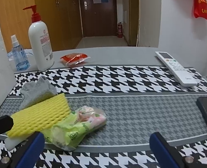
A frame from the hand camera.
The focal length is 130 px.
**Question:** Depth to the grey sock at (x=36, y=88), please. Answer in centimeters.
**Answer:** Around 23.5 cm.

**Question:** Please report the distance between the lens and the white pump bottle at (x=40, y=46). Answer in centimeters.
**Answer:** Around 30.8 cm.

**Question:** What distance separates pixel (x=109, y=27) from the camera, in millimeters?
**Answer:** Around 3541 mm.

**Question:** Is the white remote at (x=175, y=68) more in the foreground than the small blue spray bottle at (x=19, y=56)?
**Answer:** Yes.

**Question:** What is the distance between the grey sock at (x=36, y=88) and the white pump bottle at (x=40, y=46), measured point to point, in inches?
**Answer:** Around 5.5 in.

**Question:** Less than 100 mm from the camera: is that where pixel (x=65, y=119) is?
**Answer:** No.

